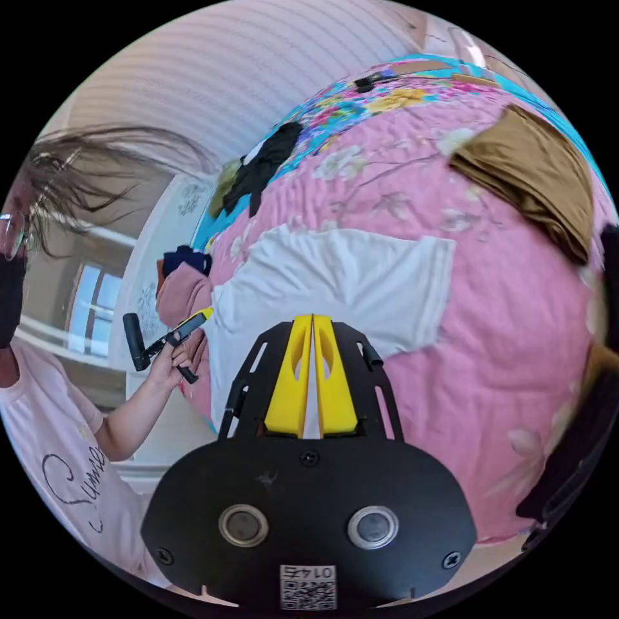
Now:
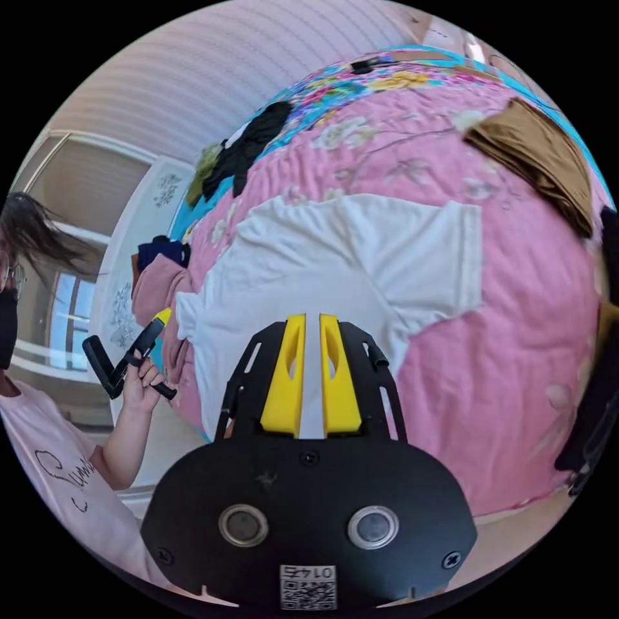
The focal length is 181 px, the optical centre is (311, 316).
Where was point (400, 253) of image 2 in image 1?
[373, 287]
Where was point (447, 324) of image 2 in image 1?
[407, 355]
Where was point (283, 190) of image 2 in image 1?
[288, 218]
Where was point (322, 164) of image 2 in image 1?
[321, 195]
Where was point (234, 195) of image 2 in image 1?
[250, 215]
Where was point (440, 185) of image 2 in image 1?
[418, 218]
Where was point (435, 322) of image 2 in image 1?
[396, 353]
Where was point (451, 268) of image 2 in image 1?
[415, 303]
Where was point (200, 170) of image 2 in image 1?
[221, 184]
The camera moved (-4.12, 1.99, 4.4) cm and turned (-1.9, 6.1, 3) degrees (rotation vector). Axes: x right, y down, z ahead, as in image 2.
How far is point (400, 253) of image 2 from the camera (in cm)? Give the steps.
In image 1: (373, 287)
Lens distortion: too large to triangulate
Depth ~ 16.5 cm
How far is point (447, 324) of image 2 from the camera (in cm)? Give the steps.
In image 1: (407, 355)
Lens distortion: too large to triangulate
Depth ~ 13.0 cm
